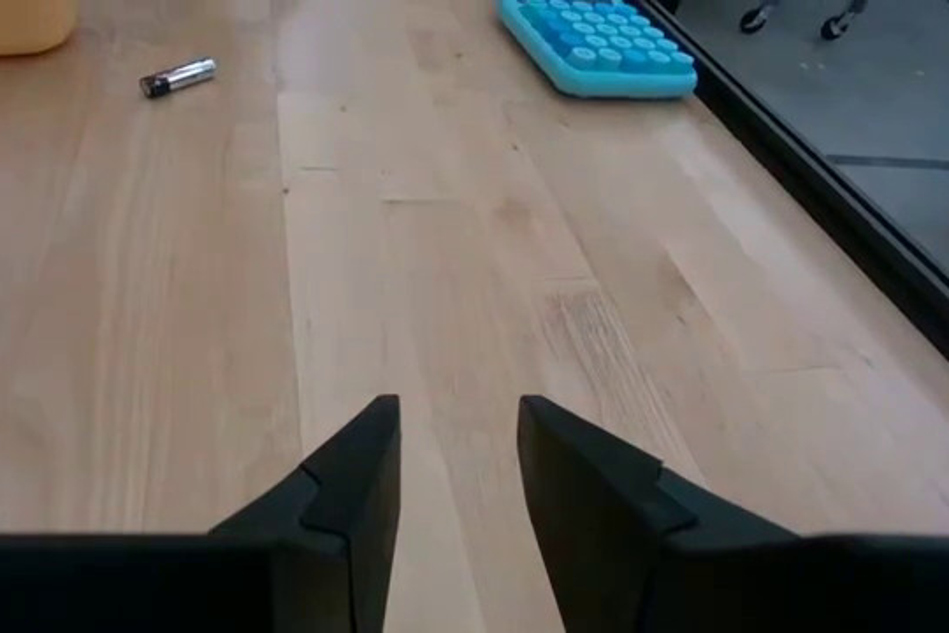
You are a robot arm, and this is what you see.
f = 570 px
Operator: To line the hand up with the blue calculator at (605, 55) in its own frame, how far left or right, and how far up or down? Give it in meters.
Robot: The sideways and vertical offset from the gripper's axis to the blue calculator at (605, 55) is 0.116 meters to the right and 0.086 meters up.
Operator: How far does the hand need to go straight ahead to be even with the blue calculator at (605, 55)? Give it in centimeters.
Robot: Still 30.3 centimeters.
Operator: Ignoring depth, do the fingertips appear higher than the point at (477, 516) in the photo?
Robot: Yes.
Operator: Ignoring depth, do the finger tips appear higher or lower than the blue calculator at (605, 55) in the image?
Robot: The finger tips are lower in the image.
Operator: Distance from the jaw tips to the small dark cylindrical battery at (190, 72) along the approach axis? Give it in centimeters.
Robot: 24.7 centimeters.
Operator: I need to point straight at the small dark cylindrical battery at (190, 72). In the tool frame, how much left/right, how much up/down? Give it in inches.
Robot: You'd move 5.2 inches to the left and 2.9 inches up.
